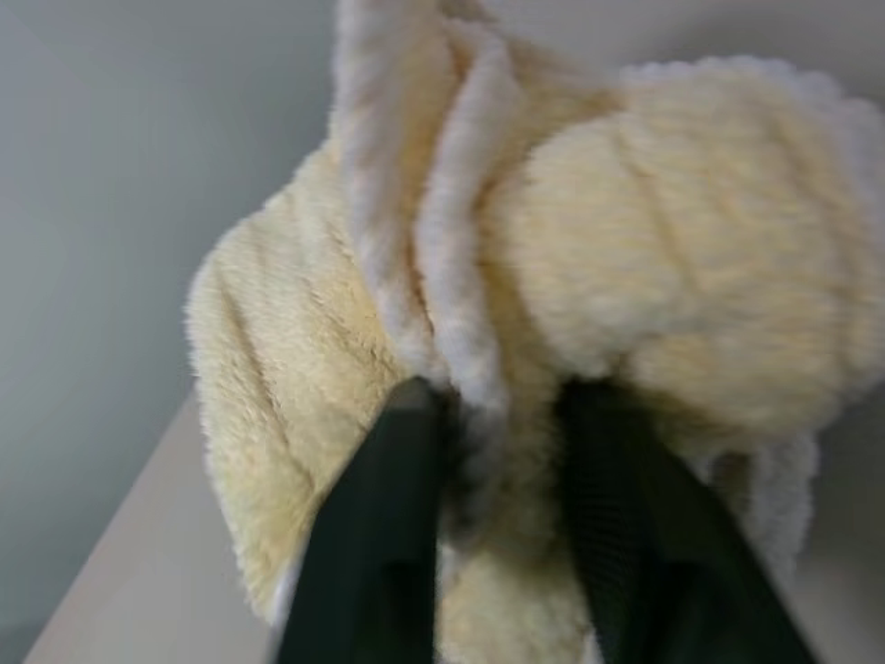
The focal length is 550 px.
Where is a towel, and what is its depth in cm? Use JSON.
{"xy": [664, 264], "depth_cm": 6.7}
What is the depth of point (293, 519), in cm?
11.2
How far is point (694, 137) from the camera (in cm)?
6.9
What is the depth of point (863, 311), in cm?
6.7
